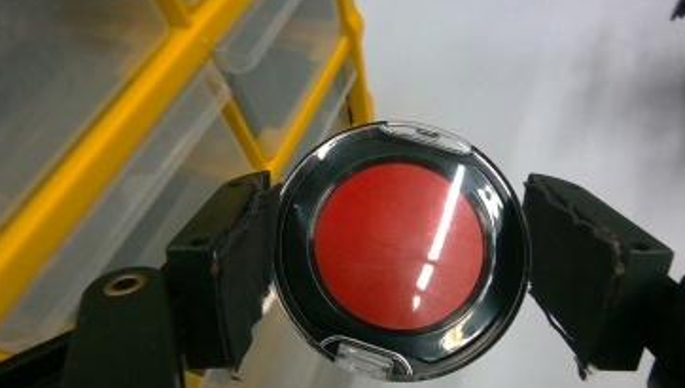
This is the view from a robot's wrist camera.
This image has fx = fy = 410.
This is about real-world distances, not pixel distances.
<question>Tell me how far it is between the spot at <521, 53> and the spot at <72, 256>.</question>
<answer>42.9 cm</answer>
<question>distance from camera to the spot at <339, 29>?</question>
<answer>28.1 cm</answer>
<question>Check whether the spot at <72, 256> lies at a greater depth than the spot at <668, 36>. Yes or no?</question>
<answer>no</answer>
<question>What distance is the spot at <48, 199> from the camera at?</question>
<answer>12.4 cm</answer>
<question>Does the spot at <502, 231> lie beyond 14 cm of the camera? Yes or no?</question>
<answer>no</answer>
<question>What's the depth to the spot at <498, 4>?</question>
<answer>46.4 cm</answer>
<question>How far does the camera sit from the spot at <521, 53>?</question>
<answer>42.0 cm</answer>
